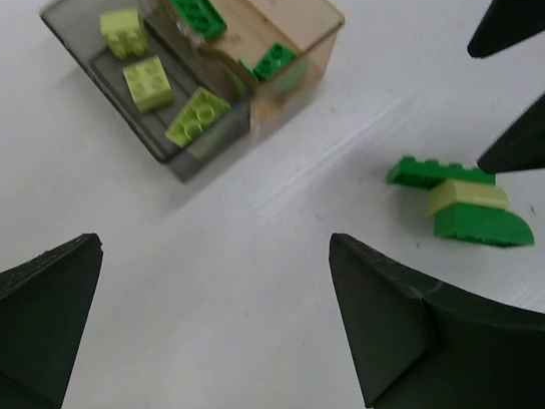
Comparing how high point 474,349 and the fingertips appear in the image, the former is lower.
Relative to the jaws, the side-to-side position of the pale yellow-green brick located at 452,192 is 15.3 centimeters to the right.
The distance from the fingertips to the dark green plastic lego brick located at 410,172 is 18.3 centimeters.
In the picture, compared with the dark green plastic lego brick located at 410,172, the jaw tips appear lower.
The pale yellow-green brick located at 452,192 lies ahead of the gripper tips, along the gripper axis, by 8.1 centimeters.
